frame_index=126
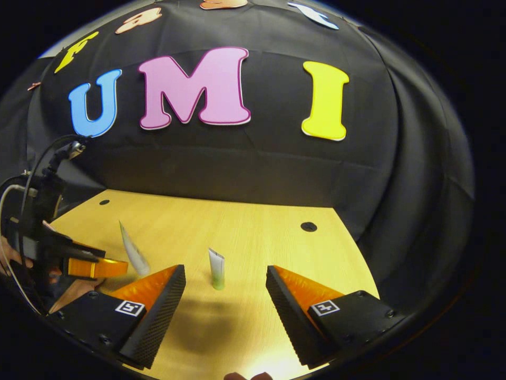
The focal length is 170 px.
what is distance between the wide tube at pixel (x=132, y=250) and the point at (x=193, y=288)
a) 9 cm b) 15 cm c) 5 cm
b
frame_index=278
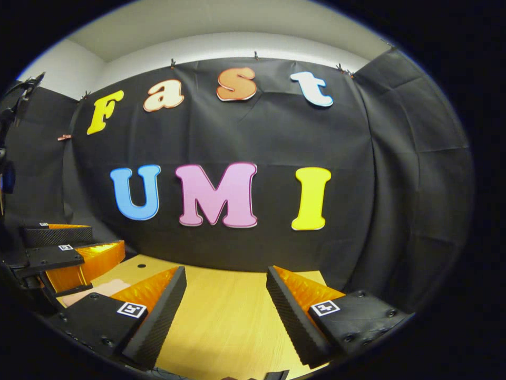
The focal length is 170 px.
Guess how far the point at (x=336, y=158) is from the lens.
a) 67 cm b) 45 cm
a
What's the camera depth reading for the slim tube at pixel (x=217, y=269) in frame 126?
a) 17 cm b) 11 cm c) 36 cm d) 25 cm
d
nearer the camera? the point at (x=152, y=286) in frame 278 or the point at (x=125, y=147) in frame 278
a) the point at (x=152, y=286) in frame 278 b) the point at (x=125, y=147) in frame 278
a
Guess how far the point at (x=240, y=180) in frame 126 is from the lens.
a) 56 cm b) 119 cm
a
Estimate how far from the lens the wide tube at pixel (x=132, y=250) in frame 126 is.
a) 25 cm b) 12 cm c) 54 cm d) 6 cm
a
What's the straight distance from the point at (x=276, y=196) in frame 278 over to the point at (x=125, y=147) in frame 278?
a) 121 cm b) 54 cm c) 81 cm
c
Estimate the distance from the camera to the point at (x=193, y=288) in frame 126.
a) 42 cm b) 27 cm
b
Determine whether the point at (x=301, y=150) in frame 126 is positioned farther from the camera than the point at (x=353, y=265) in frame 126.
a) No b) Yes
b
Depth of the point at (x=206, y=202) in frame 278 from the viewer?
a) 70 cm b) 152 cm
a
